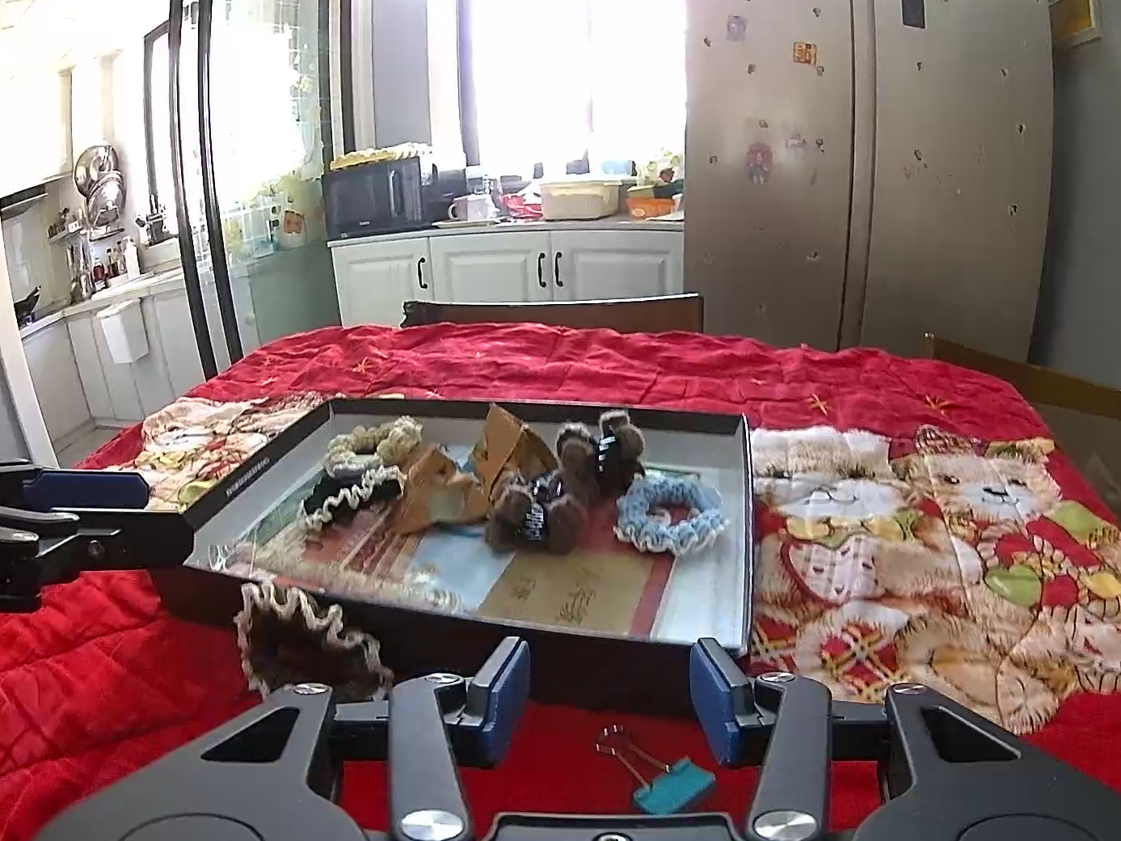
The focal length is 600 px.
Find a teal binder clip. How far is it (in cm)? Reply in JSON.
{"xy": [680, 785], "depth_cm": 19.4}
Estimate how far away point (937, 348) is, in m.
0.642
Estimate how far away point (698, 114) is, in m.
1.169
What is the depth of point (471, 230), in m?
1.802
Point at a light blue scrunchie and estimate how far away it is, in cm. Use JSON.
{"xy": [702, 526], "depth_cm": 30.9}
